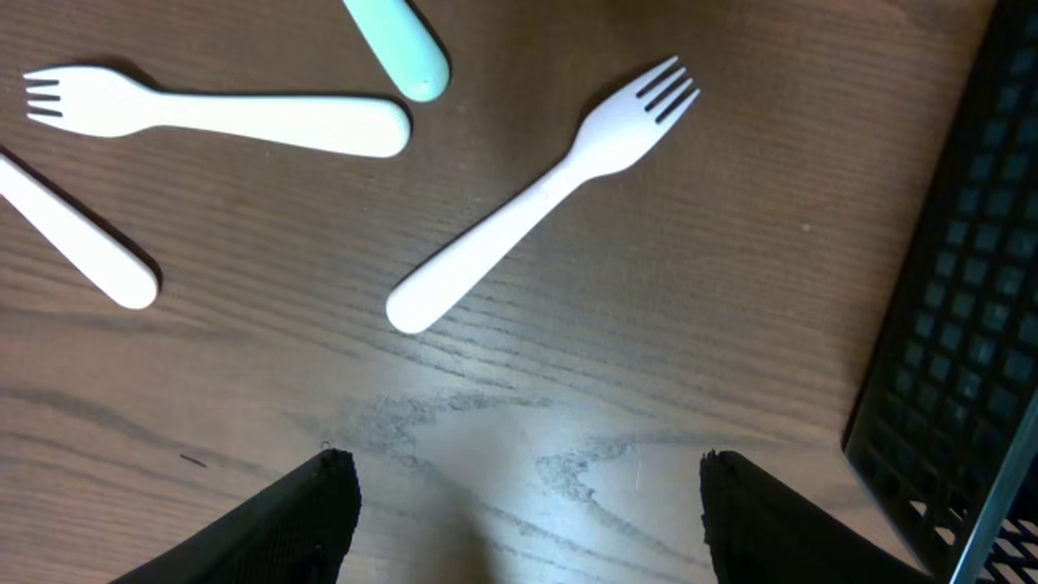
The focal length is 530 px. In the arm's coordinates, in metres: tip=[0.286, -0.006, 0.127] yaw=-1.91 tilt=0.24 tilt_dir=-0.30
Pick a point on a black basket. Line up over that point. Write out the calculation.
Black basket: pixel (943, 432)
Where the gripper would land: (525, 301)
Gap right in the picture ≈ 0.148 m
Gap up in the picture ≈ -0.033 m
Picture right, in the arm's axes = (cos(yaw), sin(yaw)) = (cos(-1.91), sin(-1.91)) = (-0.333, -0.943)
Picture up, in the arm's axes = (-sin(yaw), cos(yaw)) = (0.943, -0.333)
Move = gap right × picture right + gap up × picture up = 0.148 × (-0.333, -0.943) + (-0.033) × (0.943, -0.333) = (-0.080, -0.129) m
New position = tip + move = (0.286, -0.006) + (-0.080, -0.129) = (0.206, -0.135) m
Length of the move = √((-0.080)² + (-0.129)²) = 0.152 m
Lined up before the move (within 0.02 m)? 0.152 ≥ 0.02, so no
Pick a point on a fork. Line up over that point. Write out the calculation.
Fork: pixel (633, 119)
Where the gripper would land: (525, 301)
Gap right in the picture ≈ 0.041 m
Gap up in the picture ≈ 0.076 m
Picture right, in the arm's axes = (cos(yaw), sin(yaw)) = (cos(-1.91), sin(-1.91)) = (-0.333, -0.943)
Picture up, in the arm's axes = (-sin(yaw), cos(yaw)) = (0.943, -0.333)
Move = gap right × picture right + gap up × picture up = 0.041 × (-0.333, -0.943) + 0.076 × (0.943, -0.333) = (0.058, -0.064) m
New position = tip + move = (0.286, -0.006) + (0.058, -0.064) = (0.344, -0.070) m
Length of the move = √(0.058² + (-0.064)²) = 0.086 m
Lined up before the move (within 0.02 m)? 0.086 ≥ 0.02, so no
